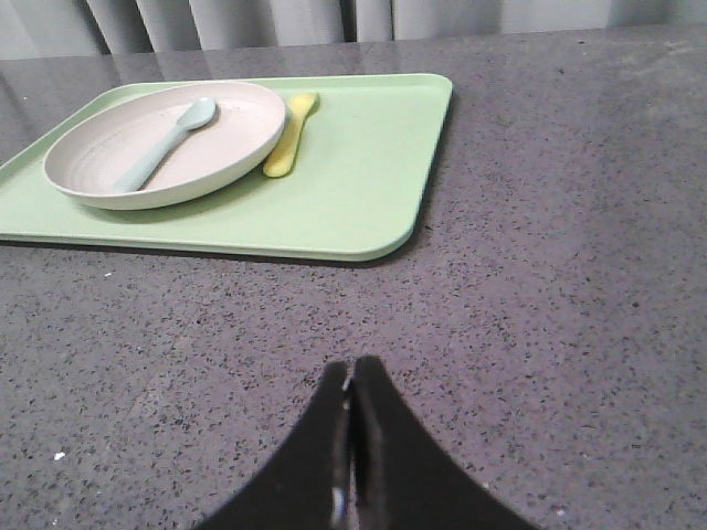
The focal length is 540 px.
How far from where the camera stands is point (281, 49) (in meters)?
0.671

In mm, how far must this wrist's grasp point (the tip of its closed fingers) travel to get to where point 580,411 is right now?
157

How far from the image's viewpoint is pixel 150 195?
374 millimetres

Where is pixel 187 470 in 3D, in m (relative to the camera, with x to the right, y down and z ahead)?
(-0.071, 0.095, 0.239)

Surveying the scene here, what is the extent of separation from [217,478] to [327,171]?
24.8 centimetres

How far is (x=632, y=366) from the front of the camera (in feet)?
0.819

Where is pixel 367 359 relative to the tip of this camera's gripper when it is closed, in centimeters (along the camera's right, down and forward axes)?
(0.1, -0.9, -0.2)

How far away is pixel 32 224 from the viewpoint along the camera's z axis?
415mm

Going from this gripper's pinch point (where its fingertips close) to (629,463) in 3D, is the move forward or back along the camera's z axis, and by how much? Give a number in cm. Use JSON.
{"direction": "forward", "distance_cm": 9.9}

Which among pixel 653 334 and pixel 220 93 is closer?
pixel 653 334

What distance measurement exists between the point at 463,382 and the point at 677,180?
0.707ft

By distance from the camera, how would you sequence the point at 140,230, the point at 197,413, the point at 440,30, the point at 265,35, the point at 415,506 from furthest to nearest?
1. the point at 265,35
2. the point at 440,30
3. the point at 140,230
4. the point at 197,413
5. the point at 415,506

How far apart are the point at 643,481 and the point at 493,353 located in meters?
0.080

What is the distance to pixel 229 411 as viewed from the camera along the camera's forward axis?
10.24 inches

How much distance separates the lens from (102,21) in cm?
74.4

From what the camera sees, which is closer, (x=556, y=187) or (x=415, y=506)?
(x=415, y=506)

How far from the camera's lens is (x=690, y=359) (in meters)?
0.248

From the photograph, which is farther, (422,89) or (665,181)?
(422,89)

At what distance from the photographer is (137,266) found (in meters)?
0.360

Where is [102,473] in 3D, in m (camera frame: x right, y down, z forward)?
(-0.110, 0.098, 0.244)

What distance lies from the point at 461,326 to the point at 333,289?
7.8 centimetres

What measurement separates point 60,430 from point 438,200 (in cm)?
25.8

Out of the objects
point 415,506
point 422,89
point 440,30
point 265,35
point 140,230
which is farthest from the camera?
point 265,35

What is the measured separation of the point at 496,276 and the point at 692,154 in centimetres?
18.5

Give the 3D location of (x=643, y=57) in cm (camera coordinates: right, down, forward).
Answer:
(27.2, -18.0, 51.0)

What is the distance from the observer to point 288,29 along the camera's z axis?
0.683 meters

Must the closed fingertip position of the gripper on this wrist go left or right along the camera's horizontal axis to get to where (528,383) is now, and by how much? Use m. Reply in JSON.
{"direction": "right", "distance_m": 0.079}
